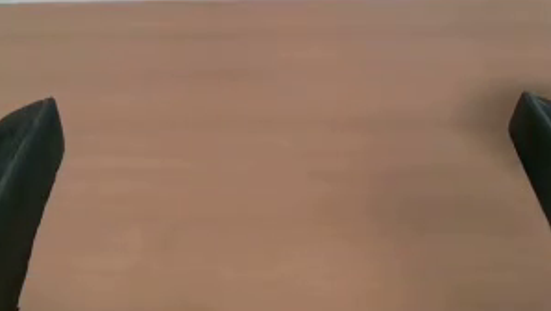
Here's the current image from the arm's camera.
**Question:** Say whether the spot at x=224, y=69 sits closer to the lens than the spot at x=466, y=271 does.
**Answer:** no

**Question:** camera to the spot at x=317, y=204 distance pls
Answer in cm.
**Answer:** 51.3

**Question:** depth check: the spot at x=490, y=21 vs the spot at x=479, y=278, which is farther
**Answer:** spot at x=490, y=21

**Question:** Which of the spot at x=455, y=204 and the spot at x=172, y=41 is the camera farther from?
**Answer:** spot at x=172, y=41

**Question:** Any idea how far the spot at x=317, y=204 is from the spot at x=455, y=204? Answer in cm.
**Answer:** 11.9

**Question:** How far apart, point to point, are the spot at x=172, y=41 and the spot at x=224, y=69? Answer in cm.
**Answer:** 10.4

